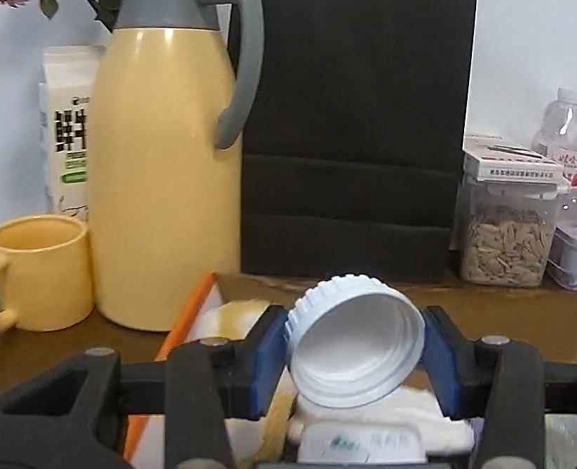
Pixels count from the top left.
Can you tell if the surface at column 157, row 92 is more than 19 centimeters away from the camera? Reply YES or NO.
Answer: YES
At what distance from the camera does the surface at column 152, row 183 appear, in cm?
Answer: Somewhere near 40.4 centimeters.
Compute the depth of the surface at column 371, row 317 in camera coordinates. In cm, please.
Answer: 15.0 centimeters from the camera.
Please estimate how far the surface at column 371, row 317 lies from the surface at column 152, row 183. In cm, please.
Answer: Estimated: 29.2 centimeters.
